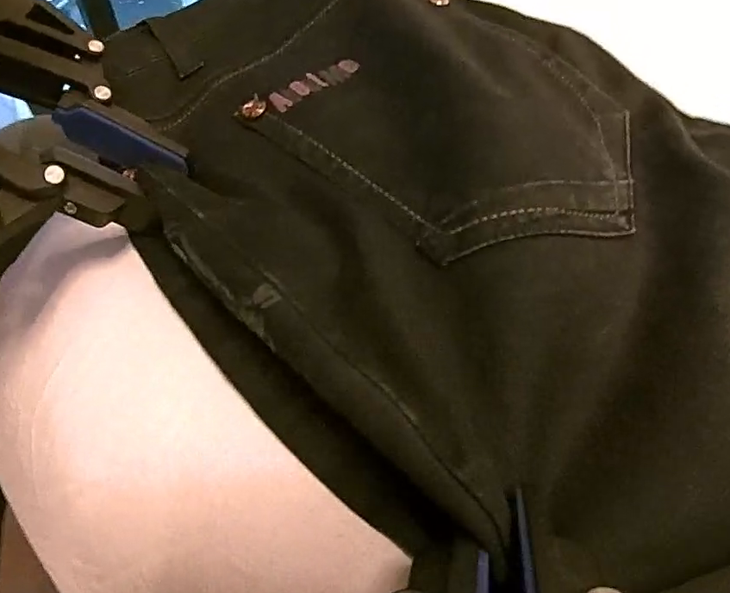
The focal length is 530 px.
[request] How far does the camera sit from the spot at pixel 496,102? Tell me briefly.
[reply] Looks like 17.8 cm.
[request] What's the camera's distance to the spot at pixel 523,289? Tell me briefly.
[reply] 14.2 cm from the camera.
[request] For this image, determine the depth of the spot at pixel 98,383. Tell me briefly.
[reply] Maybe 15.2 cm.
